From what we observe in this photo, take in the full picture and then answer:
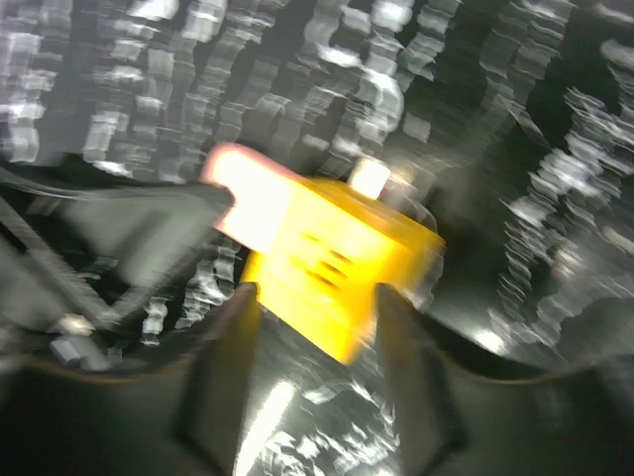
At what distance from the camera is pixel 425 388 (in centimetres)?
7.9

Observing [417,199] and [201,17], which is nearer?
[417,199]

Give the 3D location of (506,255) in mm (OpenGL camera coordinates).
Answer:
(88, -6, -182)

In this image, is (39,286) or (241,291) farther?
(39,286)

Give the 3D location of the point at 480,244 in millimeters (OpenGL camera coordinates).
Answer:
(77, -1, -187)

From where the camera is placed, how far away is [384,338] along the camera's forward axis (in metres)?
0.124

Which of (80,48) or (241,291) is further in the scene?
(80,48)

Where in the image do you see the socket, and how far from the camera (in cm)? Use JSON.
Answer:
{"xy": [337, 260], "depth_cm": 15.3}

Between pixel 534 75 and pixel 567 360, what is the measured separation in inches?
5.06

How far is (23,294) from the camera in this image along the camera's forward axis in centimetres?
18.3

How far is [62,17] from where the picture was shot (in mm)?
325

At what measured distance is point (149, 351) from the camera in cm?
8.6

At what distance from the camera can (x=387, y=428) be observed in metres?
0.221

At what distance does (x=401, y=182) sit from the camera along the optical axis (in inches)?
7.98

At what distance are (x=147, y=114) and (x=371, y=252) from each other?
228 millimetres

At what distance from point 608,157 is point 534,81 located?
1.76 inches

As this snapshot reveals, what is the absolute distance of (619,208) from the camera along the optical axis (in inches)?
6.30

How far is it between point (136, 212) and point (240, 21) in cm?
14.1
